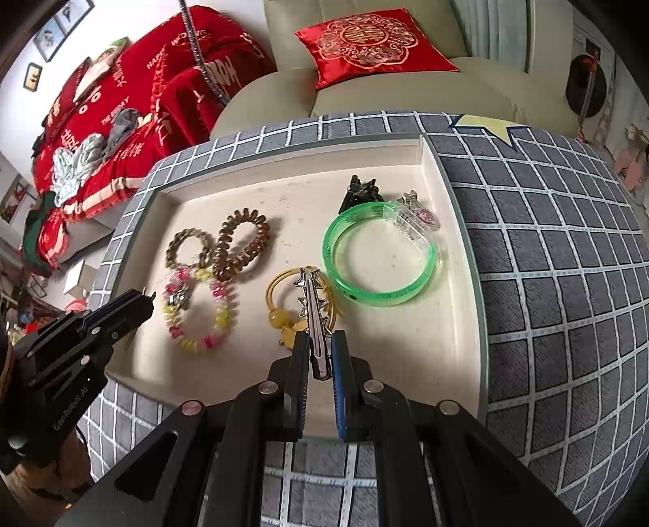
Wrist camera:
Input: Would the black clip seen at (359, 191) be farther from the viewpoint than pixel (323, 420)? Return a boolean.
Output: true
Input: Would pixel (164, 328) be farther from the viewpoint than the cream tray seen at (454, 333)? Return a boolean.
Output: true
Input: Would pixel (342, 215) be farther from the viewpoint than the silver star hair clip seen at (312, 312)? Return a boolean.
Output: true
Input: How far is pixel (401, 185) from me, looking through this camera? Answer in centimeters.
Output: about 18.9 cm
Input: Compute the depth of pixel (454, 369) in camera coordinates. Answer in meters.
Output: about 0.125 m
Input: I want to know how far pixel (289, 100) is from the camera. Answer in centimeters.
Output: about 47.6 cm
